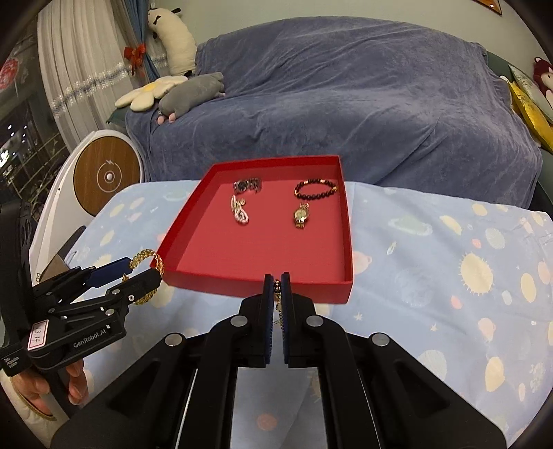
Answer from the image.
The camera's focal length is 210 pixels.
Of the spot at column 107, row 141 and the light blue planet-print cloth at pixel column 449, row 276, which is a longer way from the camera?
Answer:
spot at column 107, row 141
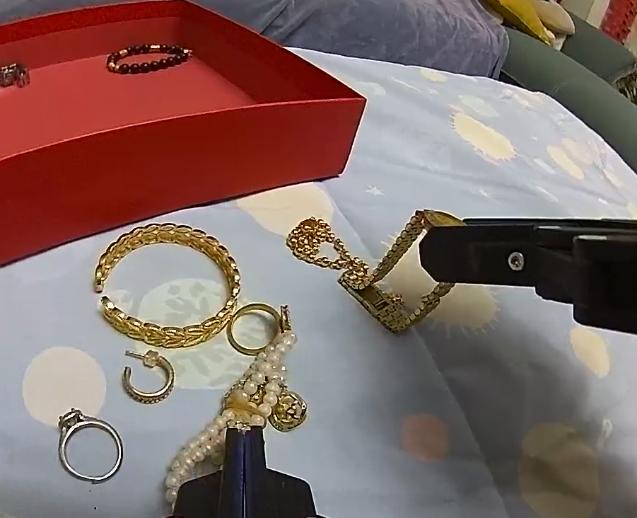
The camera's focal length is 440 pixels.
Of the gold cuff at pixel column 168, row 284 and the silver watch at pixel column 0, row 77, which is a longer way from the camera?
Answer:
silver watch
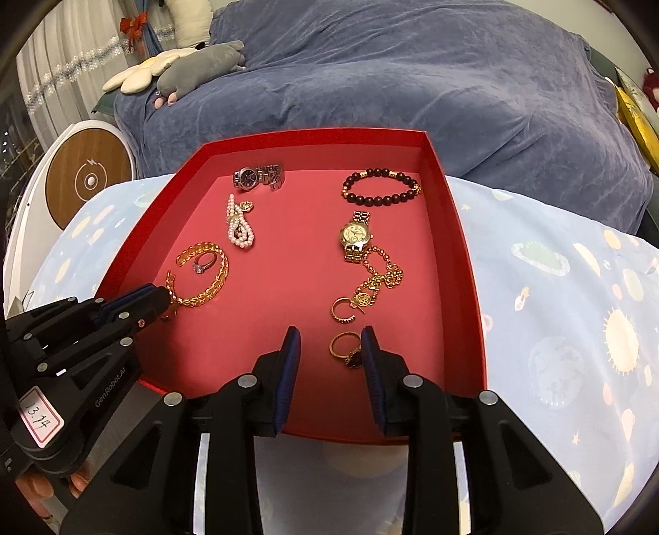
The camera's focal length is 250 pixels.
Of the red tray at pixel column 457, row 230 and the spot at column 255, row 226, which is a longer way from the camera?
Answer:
spot at column 255, row 226
